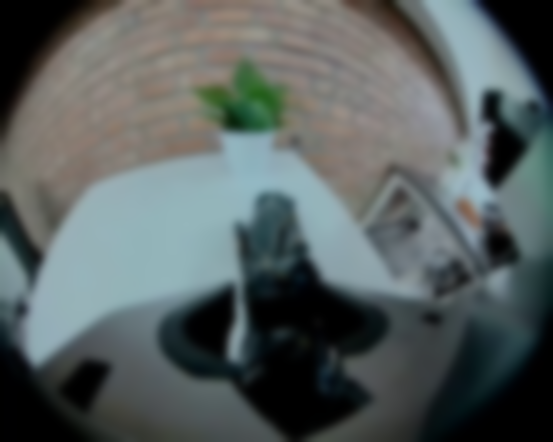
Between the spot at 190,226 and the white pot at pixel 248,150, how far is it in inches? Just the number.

6.7

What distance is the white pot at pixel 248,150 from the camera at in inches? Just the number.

8.7

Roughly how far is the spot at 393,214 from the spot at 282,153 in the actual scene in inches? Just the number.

51.0

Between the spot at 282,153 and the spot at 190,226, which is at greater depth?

spot at 282,153

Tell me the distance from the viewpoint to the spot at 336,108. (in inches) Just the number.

13.4

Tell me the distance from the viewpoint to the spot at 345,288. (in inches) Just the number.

2.7

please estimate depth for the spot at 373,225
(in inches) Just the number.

41.0

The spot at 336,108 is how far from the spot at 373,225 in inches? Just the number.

42.2

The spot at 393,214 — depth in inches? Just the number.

40.2

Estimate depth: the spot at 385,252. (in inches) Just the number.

40.5

